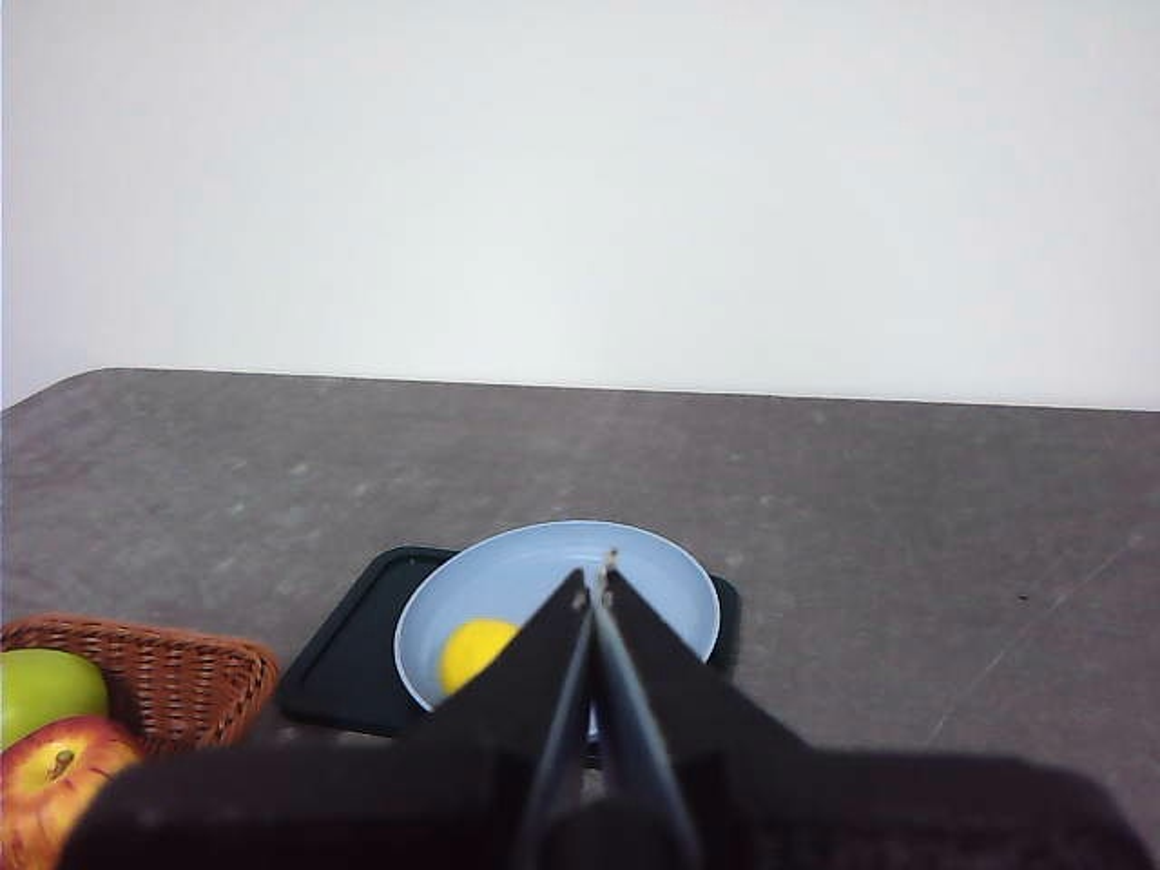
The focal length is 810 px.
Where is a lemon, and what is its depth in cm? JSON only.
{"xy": [477, 642], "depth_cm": 44.3}
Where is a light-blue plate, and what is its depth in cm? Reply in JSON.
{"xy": [501, 579], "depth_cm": 55.4}
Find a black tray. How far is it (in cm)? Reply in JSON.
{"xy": [339, 684], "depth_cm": 49.9}
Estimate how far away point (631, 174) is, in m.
0.751
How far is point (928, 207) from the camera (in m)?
0.704
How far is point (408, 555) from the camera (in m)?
0.604
